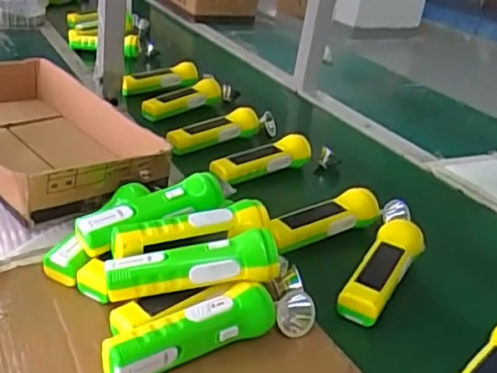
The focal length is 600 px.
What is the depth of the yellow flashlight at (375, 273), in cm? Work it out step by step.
Endpoints: (412, 221), (347, 319)
True size ~ 12.3 cm
Size in pixels = sqrt((412 - 347)**2 + (319 - 221)**2) = 118 px
Depth = focal length * true size / size in pixels = 600 * 12.3 / 118 = 62.5 cm
